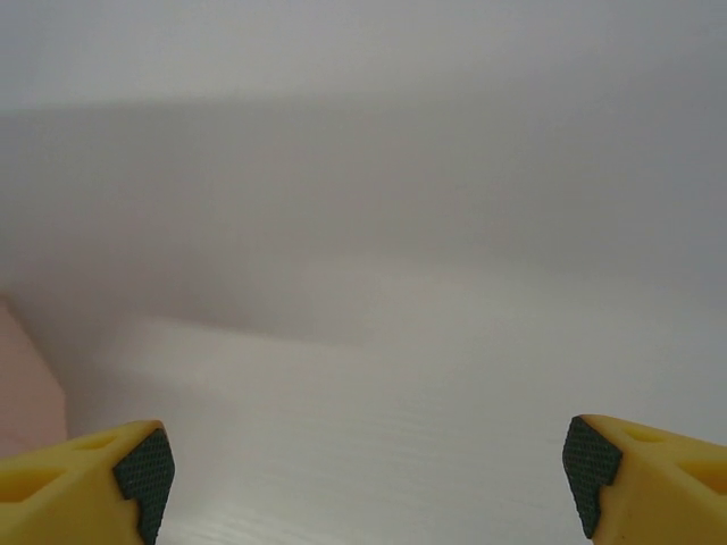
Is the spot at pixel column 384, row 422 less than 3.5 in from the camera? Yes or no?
no

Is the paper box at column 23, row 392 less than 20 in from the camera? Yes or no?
yes

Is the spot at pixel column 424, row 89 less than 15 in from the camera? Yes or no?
yes

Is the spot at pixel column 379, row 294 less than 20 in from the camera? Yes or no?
yes

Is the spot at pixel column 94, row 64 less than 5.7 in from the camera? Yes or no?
no

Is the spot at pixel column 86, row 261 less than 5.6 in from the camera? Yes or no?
no

